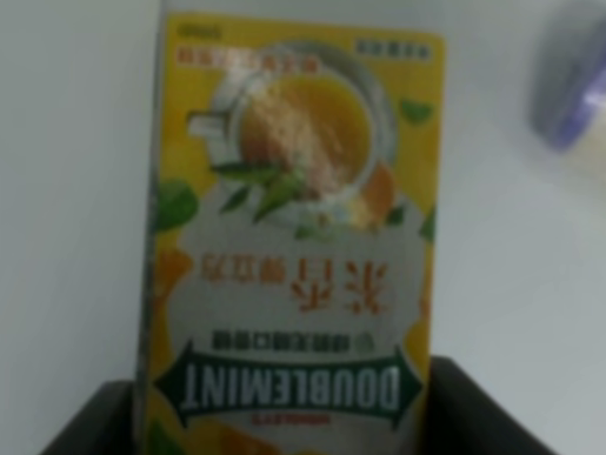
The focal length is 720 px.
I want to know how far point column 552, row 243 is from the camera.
~12.9 in
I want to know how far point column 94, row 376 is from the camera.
~12.5 in
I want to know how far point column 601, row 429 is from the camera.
~12.6 in
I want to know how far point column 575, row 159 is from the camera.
~12.5 in
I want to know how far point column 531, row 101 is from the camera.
~13.2 in
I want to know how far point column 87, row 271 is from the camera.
~12.6 in
